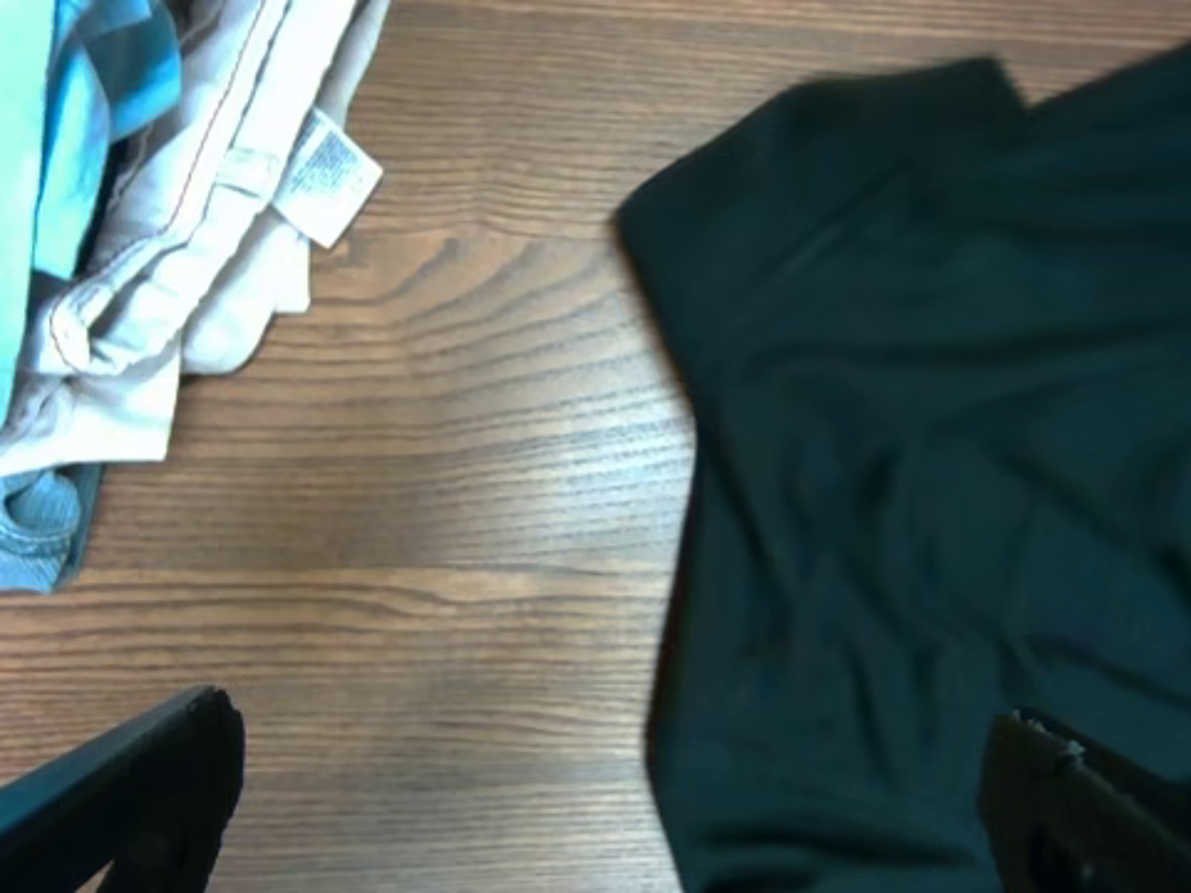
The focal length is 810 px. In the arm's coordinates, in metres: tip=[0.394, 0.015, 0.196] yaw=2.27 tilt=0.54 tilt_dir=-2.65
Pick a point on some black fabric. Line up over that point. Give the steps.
Black fabric: pixel (1038, 318)
Going straight down, the gripper lands at: (546, 581)
Offset right in the picture ~ 0.195 m
Offset up in the picture ~ 0.105 m
Picture right, in the arm's axes = (cos(yaw), sin(yaw)) = (cos(2.27), sin(2.27)) = (-0.644, 0.765)
Picture up, in the arm's axes = (-sin(yaw), cos(yaw)) = (-0.765, -0.644)
Move = offset right * picture right + offset up * picture up = 0.195 * (-0.644, 0.765) + 0.105 * (-0.765, -0.644) = (-0.206, 0.082) m
Goal = tip + move = (0.394, 0.015) + (-0.206, 0.082) = (0.188, 0.097) m
Length of the move = sqrt((-0.206)**2 + 0.082**2) = 0.222 m
Lined up before the move (within 0.02 m)? 0.222 >= 0.02, so no
